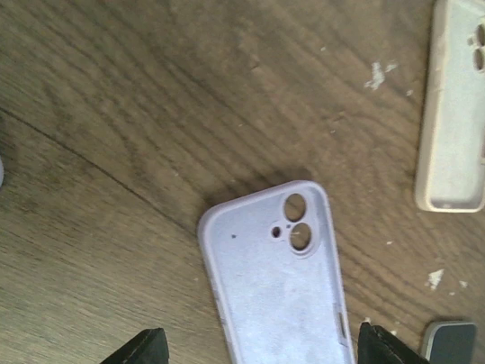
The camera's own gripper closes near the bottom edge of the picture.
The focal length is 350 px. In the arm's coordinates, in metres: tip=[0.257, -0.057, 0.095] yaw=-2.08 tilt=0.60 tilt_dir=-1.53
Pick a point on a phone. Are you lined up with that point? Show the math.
Phone: at (448, 340)
Spot straight below the gripper: (170, 271)
Gap right in the image ≈ 0.226 m
Gap up in the image ≈ -0.093 m
Image right, in the arm's axes = (cos(yaw), sin(yaw)) = (cos(-2.08), sin(-2.08)) = (-0.487, -0.873)
Image up, in the arm's axes = (-sin(yaw), cos(yaw)) = (0.873, -0.487)
Move = gap right · image right + gap up · image up = 0.226 · (-0.487, -0.873) + (-0.093) · (0.873, -0.487) = (-0.191, -0.152) m
Goal = tip + move = (0.257, -0.057) + (-0.191, -0.152) = (0.066, -0.209) m
Length of the move = √((-0.191)² + (-0.152)²) = 0.244 m
Lined up (within 0.02 m)? 0.244 ≥ 0.02, so no
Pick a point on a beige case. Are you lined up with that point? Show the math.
Beige case: at (470, 38)
Spot straight below the gripper: (170, 271)
Gap right in the image ≈ 0.229 m
Gap up in the image ≈ 0.144 m
Image right, in the arm's axes = (cos(yaw), sin(yaw)) = (cos(-2.08), sin(-2.08)) = (-0.487, -0.873)
Image up, in the arm's axes = (-sin(yaw), cos(yaw)) = (0.873, -0.487)
Move = gap right · image right + gap up · image up = 0.229 · (-0.487, -0.873) + 0.144 · (0.873, -0.487) = (0.014, -0.270) m
Goal = tip + move = (0.257, -0.057) + (0.014, -0.270) = (0.271, -0.327) m
Length of the move = √(0.014² + (-0.270)²) = 0.270 m
Lined up (within 0.02 m)? 0.270 ≥ 0.02, so no
